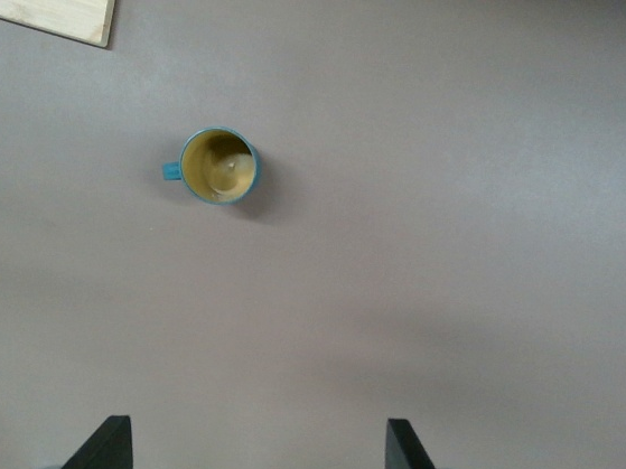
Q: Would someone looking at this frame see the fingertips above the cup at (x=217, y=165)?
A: nope
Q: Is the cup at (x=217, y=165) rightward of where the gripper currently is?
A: nope
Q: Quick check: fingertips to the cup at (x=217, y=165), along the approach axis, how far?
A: about 16.3 inches
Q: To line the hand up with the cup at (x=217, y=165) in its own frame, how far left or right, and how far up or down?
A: 3.2 inches to the left; 5.8 inches up
